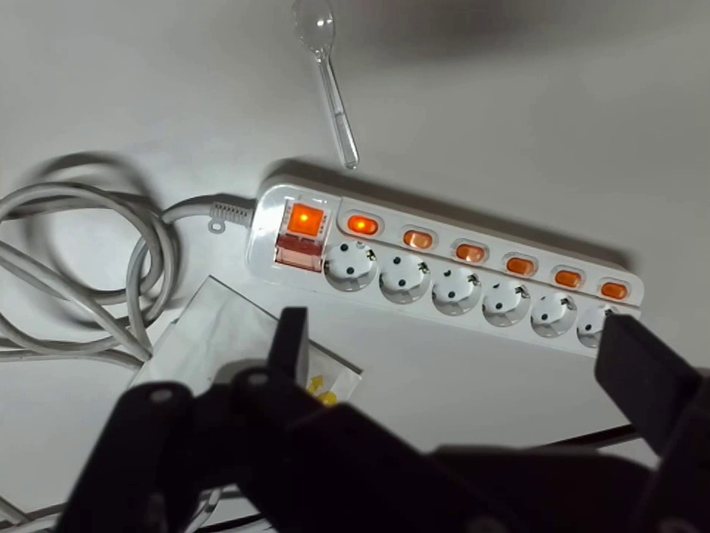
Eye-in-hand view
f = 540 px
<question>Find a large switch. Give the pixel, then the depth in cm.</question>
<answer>305,218, 38 centimetres</answer>
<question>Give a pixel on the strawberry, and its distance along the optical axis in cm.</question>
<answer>I'd need a view that shows the strawberry, and this one doesn't.</answer>
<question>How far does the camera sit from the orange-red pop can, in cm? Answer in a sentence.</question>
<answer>I'd need a view that shows the orange-red pop can, and this one doesn't.</answer>
